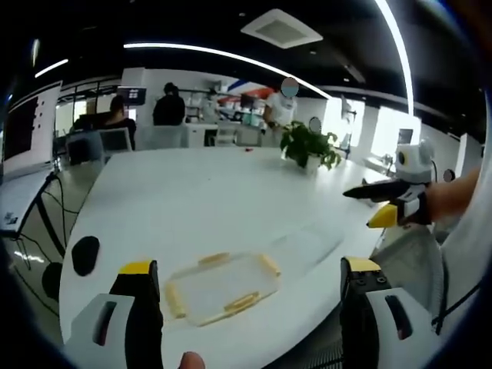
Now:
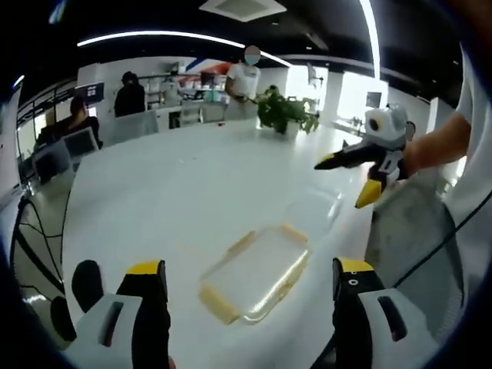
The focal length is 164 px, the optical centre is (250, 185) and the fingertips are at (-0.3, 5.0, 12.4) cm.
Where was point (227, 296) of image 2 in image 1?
[183, 298]
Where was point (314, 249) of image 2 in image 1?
[282, 286]
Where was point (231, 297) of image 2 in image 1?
[186, 300]
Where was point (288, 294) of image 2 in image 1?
[238, 314]
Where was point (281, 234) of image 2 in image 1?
[256, 262]
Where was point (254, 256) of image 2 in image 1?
[221, 274]
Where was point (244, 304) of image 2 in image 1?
[194, 309]
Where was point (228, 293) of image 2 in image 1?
[186, 296]
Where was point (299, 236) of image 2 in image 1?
[272, 269]
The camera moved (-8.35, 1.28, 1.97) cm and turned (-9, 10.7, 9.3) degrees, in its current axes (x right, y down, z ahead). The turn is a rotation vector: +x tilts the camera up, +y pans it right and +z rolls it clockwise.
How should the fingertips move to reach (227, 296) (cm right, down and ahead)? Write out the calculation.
Same point in image 1: (183, 298)
Lens distortion: too large to triangulate
Estimated depth ≈ 18.5 cm
Right of the camera ≈ -3.1 cm
Down from the camera ≈ 15.3 cm
From the fingertips = (right, down, depth) - fingertips = (-3.1, 15.3, 18.5) - (-0.3, 5.0, 12.4) = (-2.8, 10.3, 6.1) cm
Is that point where the fingertips would close? no
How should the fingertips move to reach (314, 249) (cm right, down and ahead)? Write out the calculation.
Same point in image 1: (282, 286)
Lens distortion: large, but it mostly cancels out here
Without the rotation = (282, 286) rotated by (9, -10.7, -9.3) degrees = (262, 248)
Disparity in x = 262 - 314 = -52 px
Pixels from centre = 262 - 250 = 12 px
Depth = (focal length · move right - pixels from centre · move ahead) / disparity = (164 · (-8.35) - 12 · 1.97) / (-52) = (-1369.4 - 23.64) / (-52) = -1393.04 / (-52) = 26.8 cm
Right of the camera ≈ 11.9 cm
Down from the camera ≈ 11.8 cm
From the fingertips = (right, down, depth) - fingertips = (11.9, 11.8, 26.8) - (-0.3, 5.0, 12.4) = (12.2, 6.8, 14.4) cm
Is that point where the fingertips would close? no
